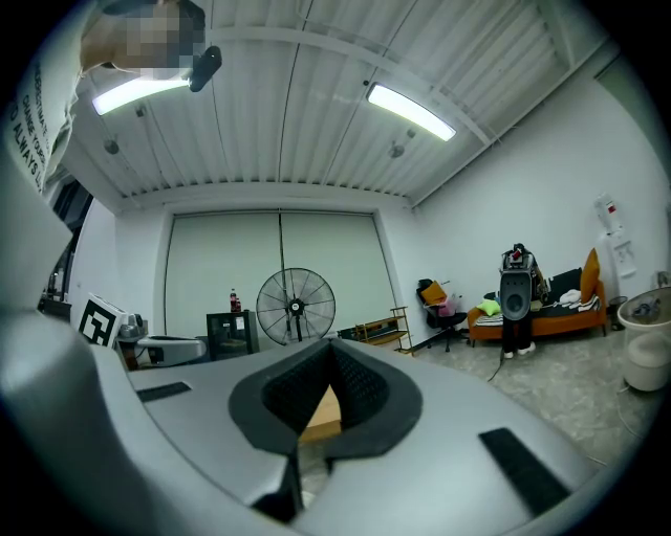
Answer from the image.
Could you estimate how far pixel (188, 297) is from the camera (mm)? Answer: Approx. 1678 millimetres.
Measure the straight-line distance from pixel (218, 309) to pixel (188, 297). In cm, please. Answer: Approx. 48.5 centimetres.
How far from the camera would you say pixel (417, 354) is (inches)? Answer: Approx. 81.1 inches.
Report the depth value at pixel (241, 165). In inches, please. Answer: Approx. 69.6 inches.
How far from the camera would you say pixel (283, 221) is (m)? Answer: Approx. 2.411 metres.
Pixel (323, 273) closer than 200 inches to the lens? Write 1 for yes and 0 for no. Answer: 1
